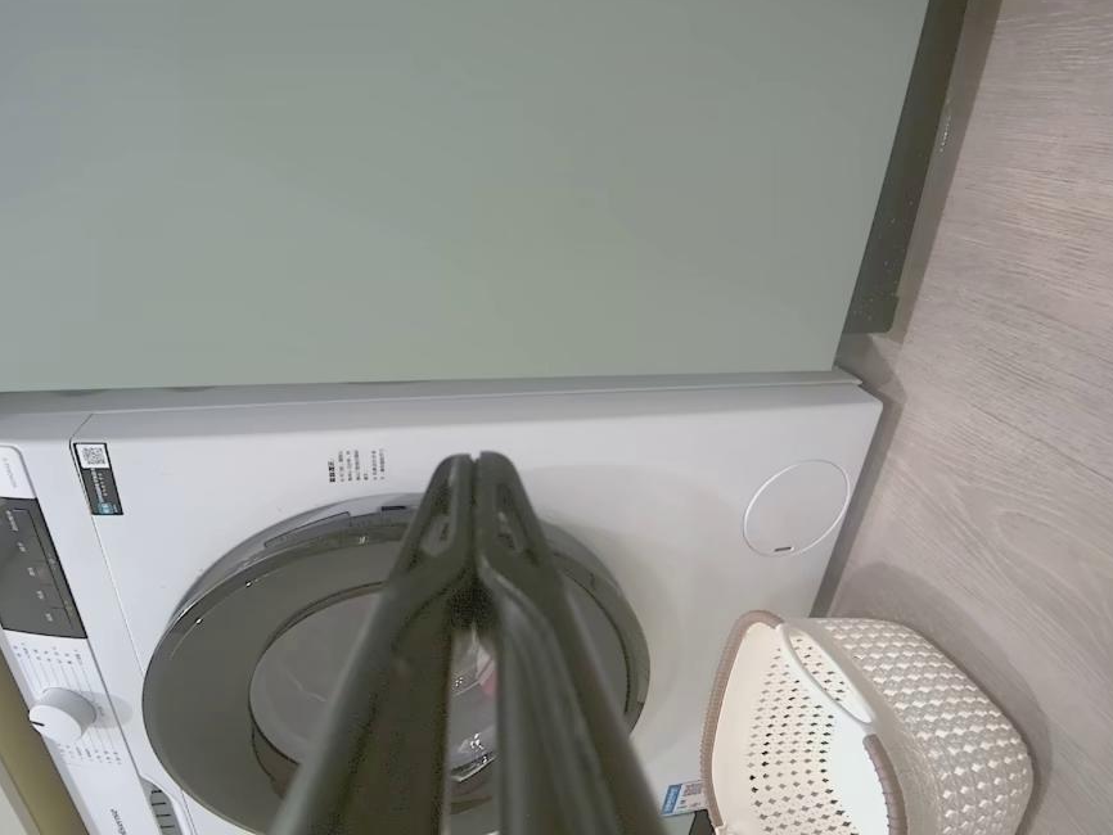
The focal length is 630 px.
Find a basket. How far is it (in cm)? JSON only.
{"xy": [874, 721], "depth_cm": 46.8}
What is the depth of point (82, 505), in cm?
52.2
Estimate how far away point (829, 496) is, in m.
0.636
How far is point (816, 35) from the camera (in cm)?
45.8
